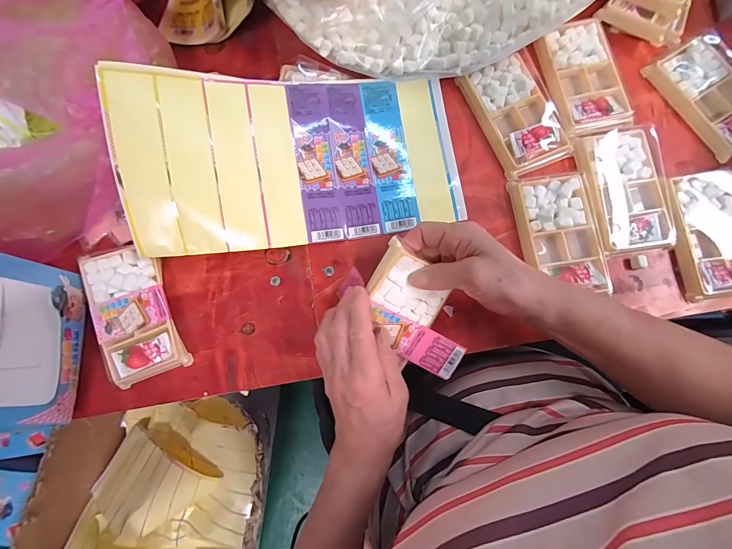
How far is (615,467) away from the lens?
0.19m

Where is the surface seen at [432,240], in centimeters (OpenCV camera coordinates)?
(5.7, -2.9, 28.9)

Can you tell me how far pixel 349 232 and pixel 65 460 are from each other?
2.896 ft

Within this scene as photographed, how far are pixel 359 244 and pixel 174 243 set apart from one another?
0.18 metres

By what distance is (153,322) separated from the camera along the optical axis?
0.33 meters

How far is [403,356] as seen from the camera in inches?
12.85

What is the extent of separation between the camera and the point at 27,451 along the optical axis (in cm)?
74.3

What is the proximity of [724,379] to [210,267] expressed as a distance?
45.3 centimetres

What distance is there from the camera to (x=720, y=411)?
249mm

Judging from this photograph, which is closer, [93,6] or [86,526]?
[93,6]

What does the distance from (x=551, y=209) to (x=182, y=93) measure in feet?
1.26

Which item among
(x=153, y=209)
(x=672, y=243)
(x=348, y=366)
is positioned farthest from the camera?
(x=672, y=243)

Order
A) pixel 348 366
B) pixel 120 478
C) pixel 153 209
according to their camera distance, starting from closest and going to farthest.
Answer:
pixel 348 366
pixel 153 209
pixel 120 478

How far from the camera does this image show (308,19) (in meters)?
0.36

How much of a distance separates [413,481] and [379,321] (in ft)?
0.52

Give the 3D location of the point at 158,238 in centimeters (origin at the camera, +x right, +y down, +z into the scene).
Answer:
(-20.0, -3.4, 32.8)

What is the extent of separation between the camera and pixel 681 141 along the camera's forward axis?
1.255 ft

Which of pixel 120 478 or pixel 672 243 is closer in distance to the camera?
pixel 672 243

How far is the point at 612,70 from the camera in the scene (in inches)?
15.16

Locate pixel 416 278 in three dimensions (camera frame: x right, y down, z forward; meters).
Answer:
(0.043, 0.003, 0.294)

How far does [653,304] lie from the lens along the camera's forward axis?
1.164ft

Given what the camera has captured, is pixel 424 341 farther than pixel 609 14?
No

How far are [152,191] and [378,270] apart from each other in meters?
0.22
